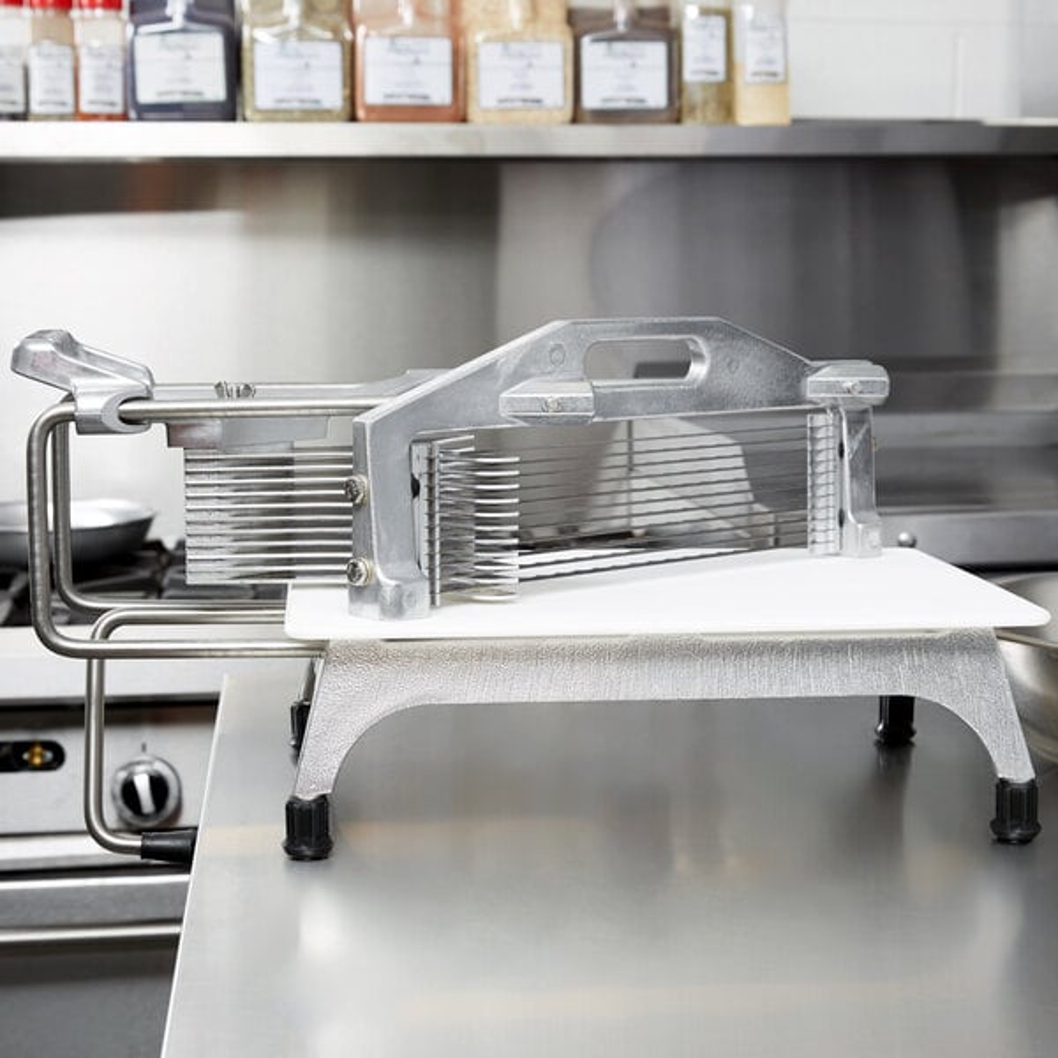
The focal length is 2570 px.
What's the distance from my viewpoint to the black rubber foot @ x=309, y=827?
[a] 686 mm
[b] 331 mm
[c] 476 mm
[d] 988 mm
d
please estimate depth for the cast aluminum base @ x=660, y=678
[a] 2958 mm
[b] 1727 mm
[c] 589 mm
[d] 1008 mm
d
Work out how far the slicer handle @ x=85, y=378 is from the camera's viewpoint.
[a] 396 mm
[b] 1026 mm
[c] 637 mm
b
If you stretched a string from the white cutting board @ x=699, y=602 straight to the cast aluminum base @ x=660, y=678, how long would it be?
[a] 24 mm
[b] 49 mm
b
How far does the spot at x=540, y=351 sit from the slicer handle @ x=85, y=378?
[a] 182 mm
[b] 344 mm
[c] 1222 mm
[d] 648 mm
a
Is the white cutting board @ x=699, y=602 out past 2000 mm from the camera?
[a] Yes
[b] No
b
